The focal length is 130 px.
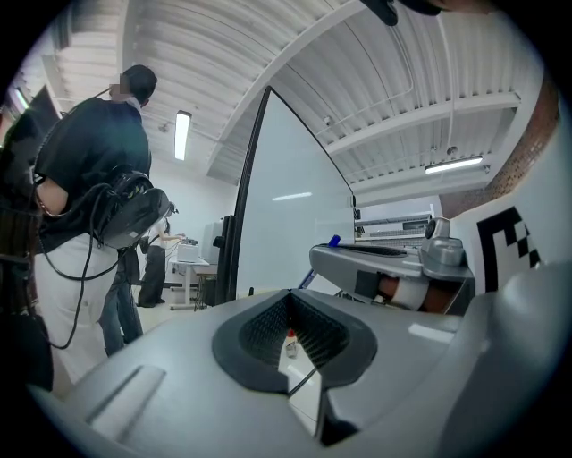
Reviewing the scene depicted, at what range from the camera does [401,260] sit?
78 mm

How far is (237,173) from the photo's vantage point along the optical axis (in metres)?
3.293

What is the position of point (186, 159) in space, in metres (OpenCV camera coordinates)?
(-2.247, -1.497, 2.437)

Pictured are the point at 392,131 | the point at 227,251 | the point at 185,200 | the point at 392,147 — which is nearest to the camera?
the point at 227,251

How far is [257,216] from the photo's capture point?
0.341m

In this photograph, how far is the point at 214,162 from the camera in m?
2.755

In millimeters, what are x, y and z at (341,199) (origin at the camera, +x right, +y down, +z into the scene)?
(418, -205, 964)

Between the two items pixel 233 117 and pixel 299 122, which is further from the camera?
pixel 233 117

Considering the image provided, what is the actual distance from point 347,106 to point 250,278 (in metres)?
2.219

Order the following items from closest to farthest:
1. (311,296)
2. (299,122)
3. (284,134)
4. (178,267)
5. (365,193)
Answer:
(311,296)
(284,134)
(299,122)
(178,267)
(365,193)

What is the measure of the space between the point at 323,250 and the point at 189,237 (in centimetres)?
331.5

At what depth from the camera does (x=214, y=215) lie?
10.145 ft

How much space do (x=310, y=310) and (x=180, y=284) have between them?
3.426 meters

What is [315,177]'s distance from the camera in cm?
62.9

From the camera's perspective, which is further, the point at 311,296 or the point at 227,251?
the point at 227,251

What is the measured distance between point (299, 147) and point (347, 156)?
2.421m

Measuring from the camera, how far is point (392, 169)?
246.1cm

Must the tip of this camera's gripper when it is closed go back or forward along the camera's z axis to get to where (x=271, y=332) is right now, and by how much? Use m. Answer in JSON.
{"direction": "back", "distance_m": 0.031}

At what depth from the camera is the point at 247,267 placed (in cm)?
30.3

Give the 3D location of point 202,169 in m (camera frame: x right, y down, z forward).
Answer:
(-2.056, -1.391, 2.849)

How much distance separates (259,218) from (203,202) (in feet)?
10.677

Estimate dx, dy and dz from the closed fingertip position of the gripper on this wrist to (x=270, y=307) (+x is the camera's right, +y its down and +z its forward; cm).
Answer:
(-1.9, 0.1, -2.9)

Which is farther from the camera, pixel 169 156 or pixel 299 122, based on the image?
pixel 169 156

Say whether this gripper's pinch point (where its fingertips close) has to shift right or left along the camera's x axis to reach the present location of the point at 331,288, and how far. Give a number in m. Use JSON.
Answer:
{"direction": "right", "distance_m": 0.236}

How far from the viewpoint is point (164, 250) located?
1618 millimetres

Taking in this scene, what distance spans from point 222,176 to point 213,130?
4.949 feet

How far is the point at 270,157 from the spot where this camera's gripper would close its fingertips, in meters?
0.391
